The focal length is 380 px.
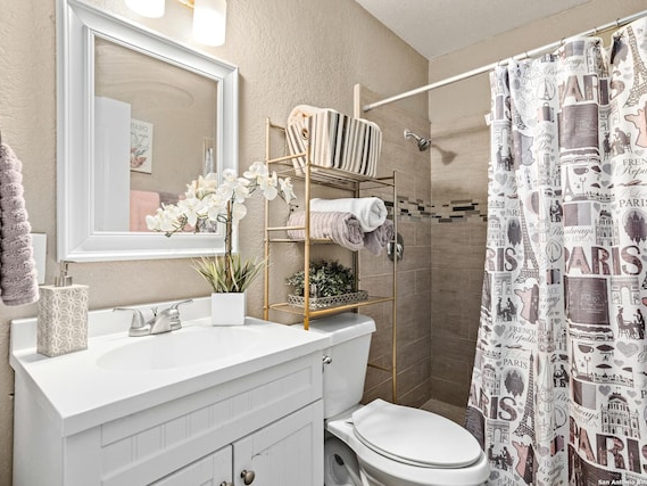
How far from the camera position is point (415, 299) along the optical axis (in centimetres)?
240

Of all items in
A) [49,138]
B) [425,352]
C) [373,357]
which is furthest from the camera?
[425,352]

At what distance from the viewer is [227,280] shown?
1.33m

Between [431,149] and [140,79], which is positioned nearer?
[140,79]

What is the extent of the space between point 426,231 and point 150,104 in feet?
6.16

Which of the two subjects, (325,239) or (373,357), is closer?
(325,239)

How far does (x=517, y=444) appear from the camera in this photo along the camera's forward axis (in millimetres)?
1501

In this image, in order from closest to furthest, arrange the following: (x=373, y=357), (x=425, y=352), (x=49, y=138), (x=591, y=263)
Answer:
1. (x=49, y=138)
2. (x=591, y=263)
3. (x=373, y=357)
4. (x=425, y=352)

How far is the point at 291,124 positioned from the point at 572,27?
1720mm

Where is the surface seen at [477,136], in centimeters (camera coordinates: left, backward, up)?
(-98, -237, 68)

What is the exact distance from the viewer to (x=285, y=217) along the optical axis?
1.63 meters

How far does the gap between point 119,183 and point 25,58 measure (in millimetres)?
375

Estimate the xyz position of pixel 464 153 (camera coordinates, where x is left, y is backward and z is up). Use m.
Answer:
(-0.92, -2.44, 0.59)

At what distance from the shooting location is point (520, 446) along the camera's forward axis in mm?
1495

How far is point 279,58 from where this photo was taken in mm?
1608

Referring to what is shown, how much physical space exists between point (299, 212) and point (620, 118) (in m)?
1.22

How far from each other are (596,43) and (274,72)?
124 centimetres

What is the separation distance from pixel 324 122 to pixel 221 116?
386 millimetres

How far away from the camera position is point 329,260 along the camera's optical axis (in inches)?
70.3

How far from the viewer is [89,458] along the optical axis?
68 cm

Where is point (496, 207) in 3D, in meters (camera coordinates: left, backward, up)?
(-0.74, -1.58, 0.15)

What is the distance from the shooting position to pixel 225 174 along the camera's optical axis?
1266mm

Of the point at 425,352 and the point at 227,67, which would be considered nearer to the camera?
the point at 227,67
